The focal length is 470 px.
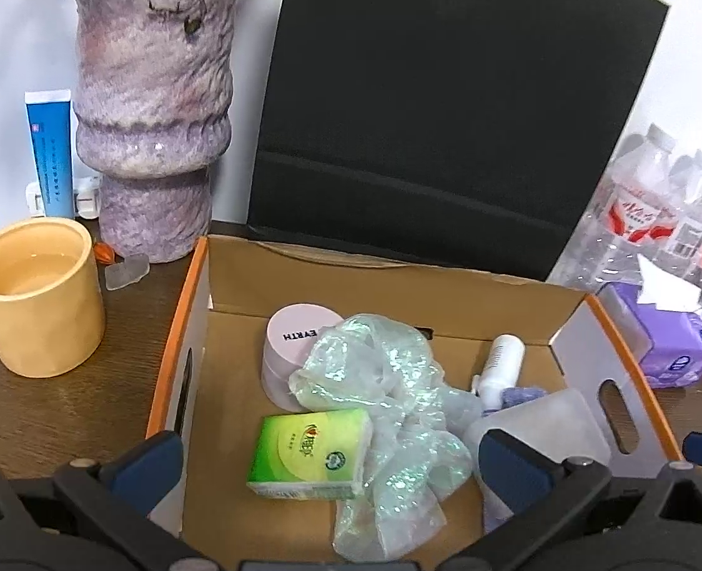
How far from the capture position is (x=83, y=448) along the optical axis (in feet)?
0.815

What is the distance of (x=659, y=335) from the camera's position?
0.372 meters

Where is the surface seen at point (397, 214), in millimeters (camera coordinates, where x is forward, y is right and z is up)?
(348, 35, 54)

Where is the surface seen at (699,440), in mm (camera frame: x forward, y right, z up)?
(195, 195, -81)

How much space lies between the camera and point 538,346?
0.418 m

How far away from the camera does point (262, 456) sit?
253 mm

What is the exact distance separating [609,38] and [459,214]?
0.179 metres

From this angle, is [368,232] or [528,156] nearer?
[528,156]

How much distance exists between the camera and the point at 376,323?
287mm

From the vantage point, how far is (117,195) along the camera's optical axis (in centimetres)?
35.5

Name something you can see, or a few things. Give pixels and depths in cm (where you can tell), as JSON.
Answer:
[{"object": "pale round jar", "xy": [288, 347], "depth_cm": 28.3}, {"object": "glossy green tissue pack", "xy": [310, 452], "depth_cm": 24.5}, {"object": "matte yellow mug", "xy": [36, 300], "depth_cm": 24.0}, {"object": "cardboard box", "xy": [187, 362]}]

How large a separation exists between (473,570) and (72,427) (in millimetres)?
287

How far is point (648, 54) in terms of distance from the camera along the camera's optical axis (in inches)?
9.96

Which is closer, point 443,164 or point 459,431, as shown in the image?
point 459,431

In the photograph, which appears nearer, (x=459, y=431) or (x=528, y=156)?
(x=459, y=431)

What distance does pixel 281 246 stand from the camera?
1.085ft

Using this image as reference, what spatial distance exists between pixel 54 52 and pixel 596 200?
0.599 m

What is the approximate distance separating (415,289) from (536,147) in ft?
0.473
